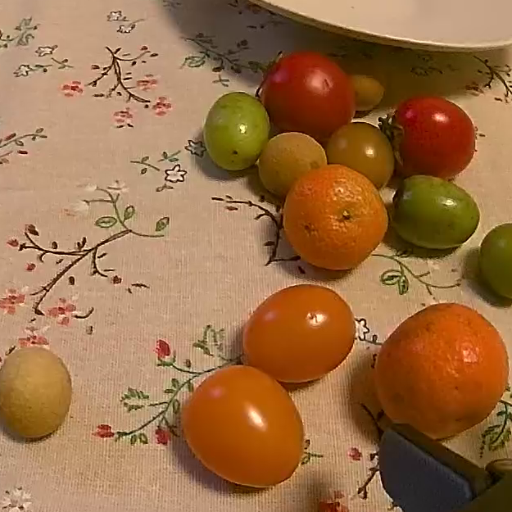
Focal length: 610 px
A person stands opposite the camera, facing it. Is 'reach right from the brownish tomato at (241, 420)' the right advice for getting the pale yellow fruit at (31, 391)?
yes
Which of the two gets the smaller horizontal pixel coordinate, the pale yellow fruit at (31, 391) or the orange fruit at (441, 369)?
the pale yellow fruit
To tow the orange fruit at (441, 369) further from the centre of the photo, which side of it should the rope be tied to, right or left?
right
